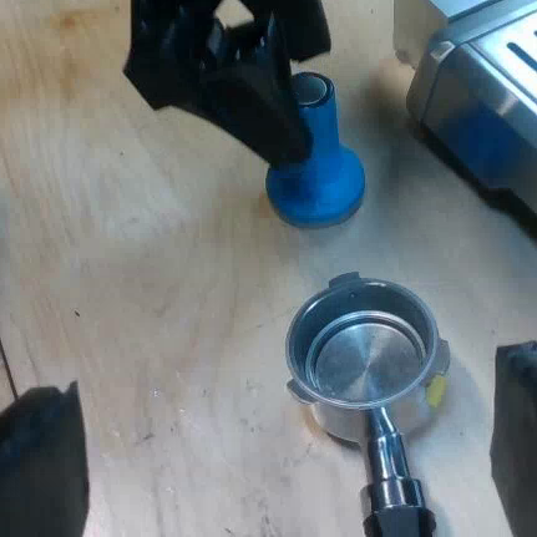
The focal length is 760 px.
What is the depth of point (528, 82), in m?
0.343
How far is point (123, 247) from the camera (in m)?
0.387
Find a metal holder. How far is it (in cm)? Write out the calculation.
Pixel: (368, 356)
Edge pixels: (304, 404), (437, 404)
Size in the image = 437 − 304 = 133 px
Actual size ≈ 5.2 cm
Depth = focal length × actual size / size in the image = 760 × 5.2 / 133 = 29.7 cm
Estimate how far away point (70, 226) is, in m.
0.400
